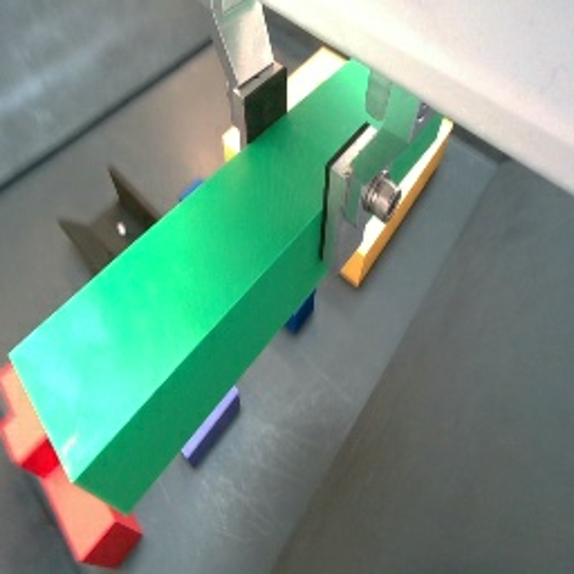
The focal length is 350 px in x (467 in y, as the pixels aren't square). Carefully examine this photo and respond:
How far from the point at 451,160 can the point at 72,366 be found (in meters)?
0.573

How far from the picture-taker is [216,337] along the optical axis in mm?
101

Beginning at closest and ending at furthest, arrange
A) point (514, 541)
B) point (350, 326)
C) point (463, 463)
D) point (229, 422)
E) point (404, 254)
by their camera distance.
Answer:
point (514, 541)
point (463, 463)
point (229, 422)
point (350, 326)
point (404, 254)

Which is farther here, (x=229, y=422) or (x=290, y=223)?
(x=229, y=422)

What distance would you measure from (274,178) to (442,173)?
0.479 m

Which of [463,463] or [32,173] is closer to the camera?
[463,463]

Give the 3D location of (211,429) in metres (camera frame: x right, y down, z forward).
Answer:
(-0.066, 0.103, 0.336)

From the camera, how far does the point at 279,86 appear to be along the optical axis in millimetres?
136

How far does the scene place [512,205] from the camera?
1.418ft

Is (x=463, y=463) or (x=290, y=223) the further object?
(x=463, y=463)

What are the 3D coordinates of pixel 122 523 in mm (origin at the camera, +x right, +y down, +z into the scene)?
(-127, 143, 278)

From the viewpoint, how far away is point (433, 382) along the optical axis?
323mm

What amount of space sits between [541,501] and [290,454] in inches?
8.07

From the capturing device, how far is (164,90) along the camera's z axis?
0.617m

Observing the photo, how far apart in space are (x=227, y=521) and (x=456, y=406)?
219 mm

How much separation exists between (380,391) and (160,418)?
303 millimetres

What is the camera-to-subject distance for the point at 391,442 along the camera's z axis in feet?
1.012

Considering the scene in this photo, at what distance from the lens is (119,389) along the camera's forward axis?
9.0cm

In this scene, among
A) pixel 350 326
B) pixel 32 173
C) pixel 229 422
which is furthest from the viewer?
pixel 32 173

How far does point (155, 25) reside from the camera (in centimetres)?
61.9

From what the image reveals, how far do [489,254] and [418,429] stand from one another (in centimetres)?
19.5

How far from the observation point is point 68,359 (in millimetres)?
94

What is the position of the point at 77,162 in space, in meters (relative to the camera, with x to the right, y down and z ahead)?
(-0.315, -0.145, 0.538)
